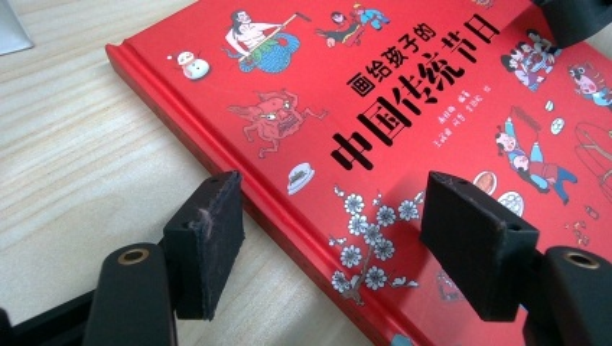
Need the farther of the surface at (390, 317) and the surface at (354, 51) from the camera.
From the camera's viewpoint, the farther of the surface at (390, 317) and the surface at (354, 51) is the surface at (354, 51).

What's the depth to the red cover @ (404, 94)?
From the lens, the red cover @ (404, 94) is about 11.9 centimetres away.

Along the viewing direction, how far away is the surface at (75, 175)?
Judging by eye, the surface at (75, 175) is 10.0 centimetres from the camera.

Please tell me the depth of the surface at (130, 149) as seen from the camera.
In camera coordinates, the surface at (130, 149) has a depth of 10.9 centimetres.

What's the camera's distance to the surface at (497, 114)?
The estimated depth of the surface at (497, 114) from the camera is 12.4 centimetres.

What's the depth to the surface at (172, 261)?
Seen from the camera, the surface at (172, 261) lies at a depth of 6.1 centimetres.

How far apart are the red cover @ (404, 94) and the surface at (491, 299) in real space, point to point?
The red cover @ (404, 94) and the surface at (491, 299) are 7.8 centimetres apart.

